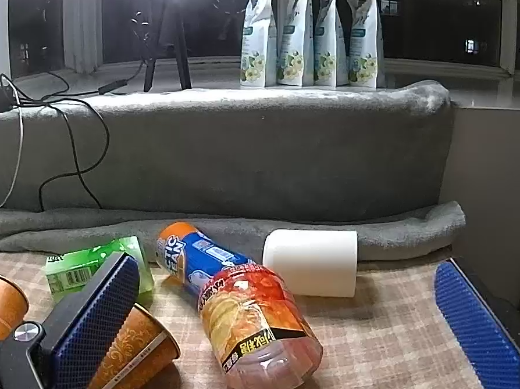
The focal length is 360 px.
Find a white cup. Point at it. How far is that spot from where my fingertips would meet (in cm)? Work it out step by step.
Where the fingertips would meet: pixel (286, 255), depth: about 12.9 cm
White cup: pixel (312, 263), depth: about 34.5 cm
Forward = object depth - fingertip depth = 34.5 - 12.9 = 21.6 cm
Right of the fingertips: about 2.7 cm
Down from the fingertips: about 7.0 cm
Total distance = sqrt(forward^2 + right^2 + down^2) = sqrt(21.6^2 + 2.7^2 + 7.0^2) = 22.9 cm
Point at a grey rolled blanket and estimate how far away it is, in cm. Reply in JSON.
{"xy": [206, 223], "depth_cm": 42.4}
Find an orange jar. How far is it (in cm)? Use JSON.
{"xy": [262, 330], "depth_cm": 23.1}
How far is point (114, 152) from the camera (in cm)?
43.1
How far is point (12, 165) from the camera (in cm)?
42.5
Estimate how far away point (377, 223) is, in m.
0.45
